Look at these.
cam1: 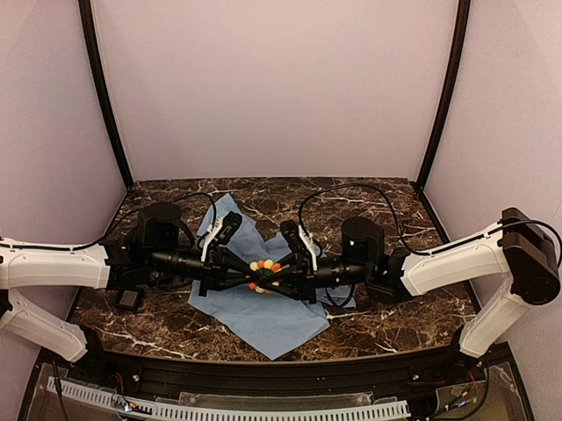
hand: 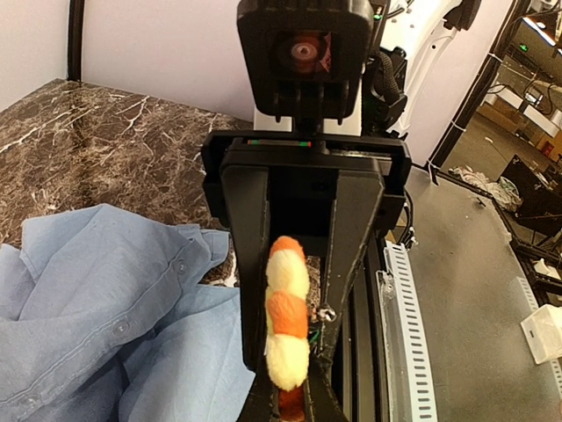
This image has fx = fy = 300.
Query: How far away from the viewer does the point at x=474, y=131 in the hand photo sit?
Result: 401.0 cm
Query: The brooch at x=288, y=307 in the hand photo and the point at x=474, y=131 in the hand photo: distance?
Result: 521.1 cm
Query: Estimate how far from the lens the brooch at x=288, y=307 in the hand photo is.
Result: 8.0 cm
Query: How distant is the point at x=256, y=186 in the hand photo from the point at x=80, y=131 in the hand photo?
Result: 50.8 cm
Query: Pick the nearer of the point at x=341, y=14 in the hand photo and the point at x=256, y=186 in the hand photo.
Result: the point at x=341, y=14 in the hand photo
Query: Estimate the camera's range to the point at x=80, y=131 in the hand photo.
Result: 46.3 cm
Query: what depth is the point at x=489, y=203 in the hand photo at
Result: 74.0 cm
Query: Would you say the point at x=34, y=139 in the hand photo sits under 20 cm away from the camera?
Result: no
